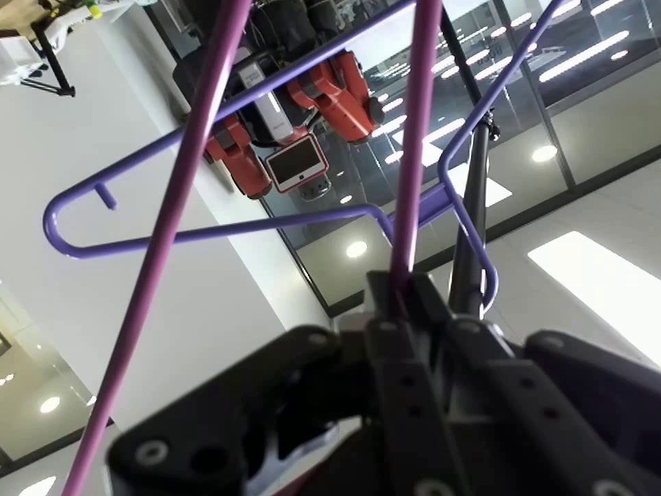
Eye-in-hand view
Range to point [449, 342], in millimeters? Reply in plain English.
The distance from the camera to point [449, 342] is 125 mm.

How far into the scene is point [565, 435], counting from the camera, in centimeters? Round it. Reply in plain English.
Point [565, 435] appears at a camera distance of 8 cm.

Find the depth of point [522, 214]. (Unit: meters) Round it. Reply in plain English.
Looking through the camera, point [522, 214] is about 3.28 m away.

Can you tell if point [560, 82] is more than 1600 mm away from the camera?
Yep.

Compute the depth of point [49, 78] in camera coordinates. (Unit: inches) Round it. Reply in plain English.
Seen from the camera, point [49, 78] lies at a depth of 74 in.

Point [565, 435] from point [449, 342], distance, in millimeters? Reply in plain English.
Measured point to point, point [565, 435] and point [449, 342] are 43 mm apart.

